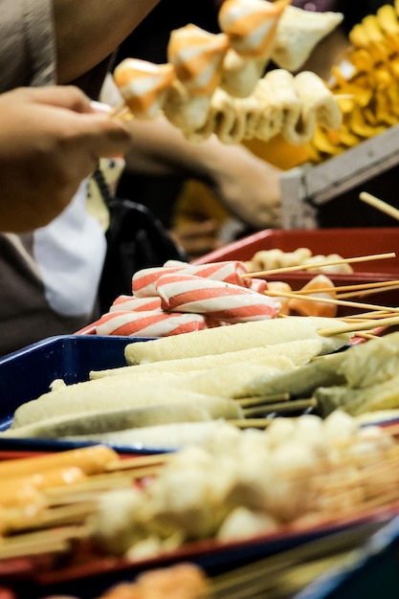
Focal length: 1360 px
Estimate the actual length of the round fish ball on skewer seen at (x=245, y=524). Use mm. No need to be exact.
around 29mm

Length of the red and white striped fish cake seen at (x=214, y=299)? Use mm. No need to be exact.
around 89mm

Let's figure out how wide the red and white striped fish cake seen at (x=214, y=299) is. Use mm. No need to be exact.
around 27mm

The wooden skewer seen at (x=321, y=265) width? Use mm. No need to be exact.
around 3mm

Tell me how far into the scene the wooden skewer seen at (x=321, y=265) sits, measured from the camera. Use mm. No need to be exact.
around 1053mm

how far away is the skewered food item seen at (x=226, y=358) from the camera in this shot
Use mm. No need to be exact.
around 886mm

